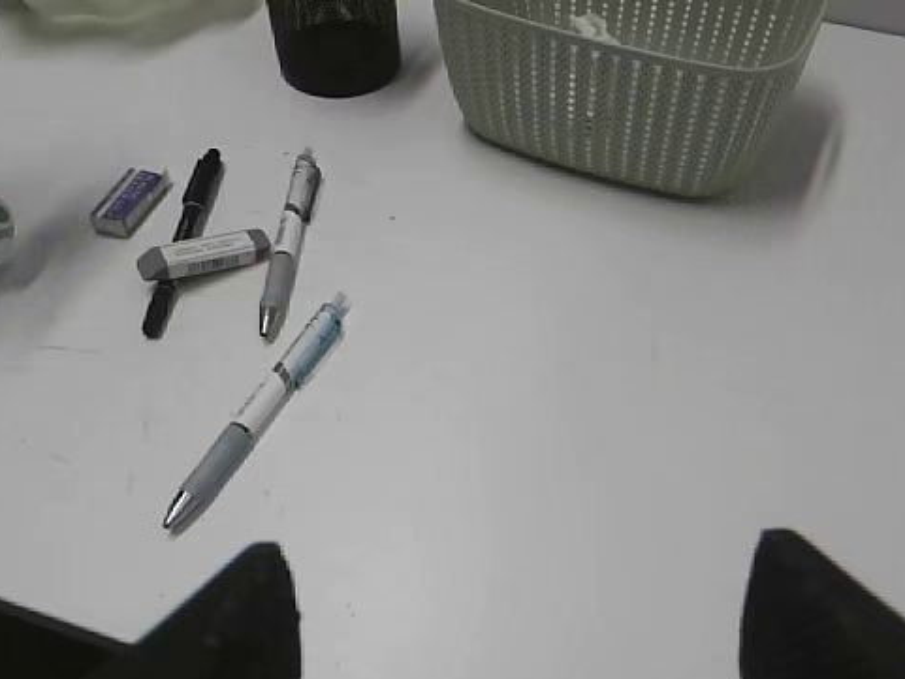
In the gripper's forward direction, the gap from the tips to the pens seen at (x=253, y=418) measures 0.277m.
Taken left-right from the claw, the grey eraser seen at (x=204, y=254) is located 0.153m left.
To center the basket seen at (x=623, y=76) on the tool axis, the gripper moves 0.056m right and 0.037m up.
